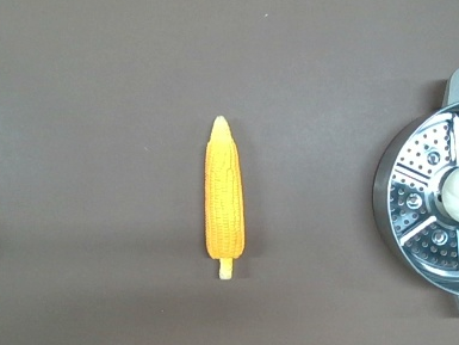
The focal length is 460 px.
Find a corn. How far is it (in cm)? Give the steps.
Location: (224, 208)
Opposite edges: (224, 118), (224, 278)
Apparent span = 278 - 118 = 160 px
Actual span ≈ 21.0 cm
Distance = focal length · actual span / apparent span = 460 · 21.0 / 160 = 60.4 cm
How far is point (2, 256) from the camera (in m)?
0.625
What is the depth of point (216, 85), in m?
0.602
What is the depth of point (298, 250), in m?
0.626
